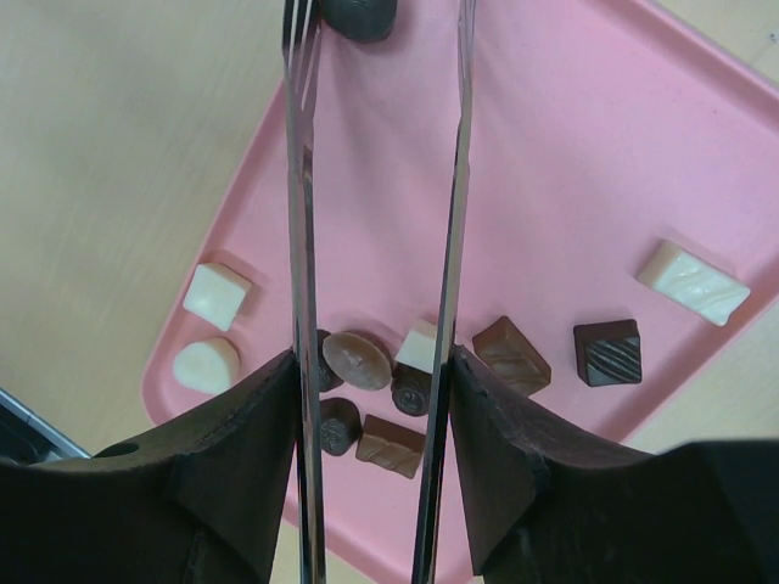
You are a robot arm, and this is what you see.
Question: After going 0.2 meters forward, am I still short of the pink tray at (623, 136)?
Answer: No.

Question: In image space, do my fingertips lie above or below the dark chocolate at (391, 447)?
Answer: Above.

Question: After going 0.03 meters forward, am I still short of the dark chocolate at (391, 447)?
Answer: No.

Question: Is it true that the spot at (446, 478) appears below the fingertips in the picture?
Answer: Yes.

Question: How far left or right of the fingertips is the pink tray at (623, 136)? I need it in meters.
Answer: 0.097 meters to the right.

